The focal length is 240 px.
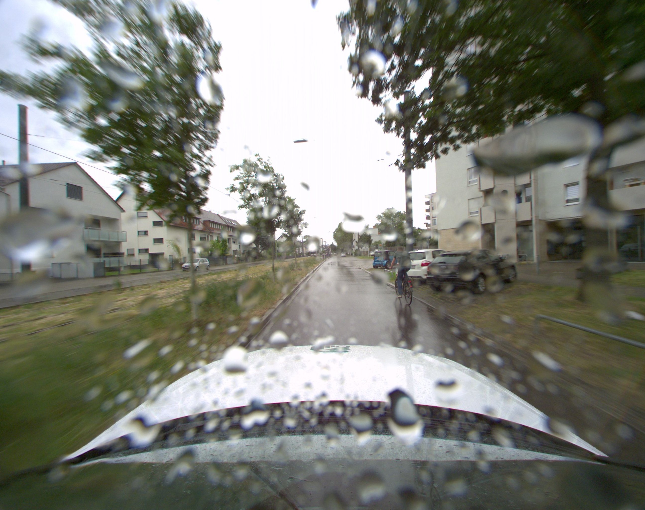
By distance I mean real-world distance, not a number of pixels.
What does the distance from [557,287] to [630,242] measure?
1804 centimetres

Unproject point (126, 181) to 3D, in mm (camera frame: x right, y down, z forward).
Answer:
(-3370, -1190, 4059)

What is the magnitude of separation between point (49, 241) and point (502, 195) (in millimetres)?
38109

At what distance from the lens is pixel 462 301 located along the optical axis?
6959mm

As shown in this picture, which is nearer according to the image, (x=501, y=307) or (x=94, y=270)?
(x=501, y=307)

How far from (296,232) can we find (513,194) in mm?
16500

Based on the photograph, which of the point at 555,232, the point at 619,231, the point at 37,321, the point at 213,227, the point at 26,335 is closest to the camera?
the point at 26,335

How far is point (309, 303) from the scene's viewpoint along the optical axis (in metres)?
7.21

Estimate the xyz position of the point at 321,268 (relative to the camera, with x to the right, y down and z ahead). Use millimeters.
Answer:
(-493, 1407, 22979)

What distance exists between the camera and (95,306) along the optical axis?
8.07m

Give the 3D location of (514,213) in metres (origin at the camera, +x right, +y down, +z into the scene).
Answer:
(14.03, -2.98, 18.04)

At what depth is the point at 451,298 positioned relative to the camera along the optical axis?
290 inches

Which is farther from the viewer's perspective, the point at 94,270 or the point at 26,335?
the point at 94,270

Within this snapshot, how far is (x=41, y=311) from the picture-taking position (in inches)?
308

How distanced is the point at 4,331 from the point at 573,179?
27543 millimetres

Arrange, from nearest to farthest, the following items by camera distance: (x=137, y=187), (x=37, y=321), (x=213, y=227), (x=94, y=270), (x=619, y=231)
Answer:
(x=137, y=187) < (x=37, y=321) < (x=619, y=231) < (x=94, y=270) < (x=213, y=227)

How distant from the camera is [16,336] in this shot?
5036 mm

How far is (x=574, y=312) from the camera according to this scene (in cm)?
442

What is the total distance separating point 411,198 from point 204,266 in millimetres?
25071

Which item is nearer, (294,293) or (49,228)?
(294,293)

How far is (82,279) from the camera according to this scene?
19.6 metres

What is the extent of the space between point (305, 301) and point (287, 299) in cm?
85

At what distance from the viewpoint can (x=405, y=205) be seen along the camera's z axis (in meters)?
14.9
